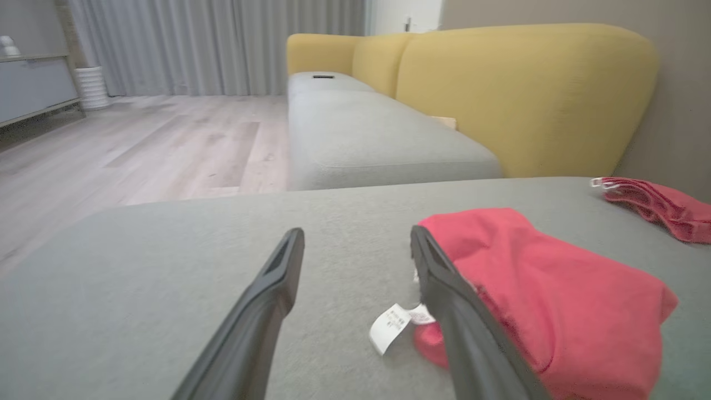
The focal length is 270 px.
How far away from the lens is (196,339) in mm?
208

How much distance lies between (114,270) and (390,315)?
0.929 feet

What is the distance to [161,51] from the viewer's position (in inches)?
119.25

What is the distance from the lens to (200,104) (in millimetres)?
2875

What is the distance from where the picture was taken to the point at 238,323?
2.64 inches

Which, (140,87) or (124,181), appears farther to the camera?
(140,87)

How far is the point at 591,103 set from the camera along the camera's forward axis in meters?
0.624

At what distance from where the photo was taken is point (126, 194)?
3.784 ft

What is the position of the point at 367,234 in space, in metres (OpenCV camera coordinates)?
(0.014, 0.027, 0.328)

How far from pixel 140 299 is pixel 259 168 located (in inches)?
50.93

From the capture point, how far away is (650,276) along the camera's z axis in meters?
0.178

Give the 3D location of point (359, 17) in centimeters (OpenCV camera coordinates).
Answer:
(4.2, -241.1, 329.6)

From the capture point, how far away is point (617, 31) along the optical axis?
0.592 metres

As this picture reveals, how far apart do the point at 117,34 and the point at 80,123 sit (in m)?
1.543

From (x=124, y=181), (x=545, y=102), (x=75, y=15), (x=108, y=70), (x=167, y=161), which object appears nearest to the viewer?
(x=545, y=102)

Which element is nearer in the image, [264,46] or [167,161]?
[167,161]

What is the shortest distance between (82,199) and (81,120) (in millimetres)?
1730

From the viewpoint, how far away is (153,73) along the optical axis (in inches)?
122.67

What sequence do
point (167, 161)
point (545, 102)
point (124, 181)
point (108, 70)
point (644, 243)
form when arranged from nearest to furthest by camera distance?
point (644, 243)
point (545, 102)
point (124, 181)
point (167, 161)
point (108, 70)

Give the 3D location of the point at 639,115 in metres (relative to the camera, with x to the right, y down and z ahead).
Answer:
(0.746, -0.256, 0.674)

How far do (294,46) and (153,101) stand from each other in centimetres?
171.0

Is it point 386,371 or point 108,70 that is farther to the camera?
point 108,70

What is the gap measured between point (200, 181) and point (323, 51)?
1.953 meters
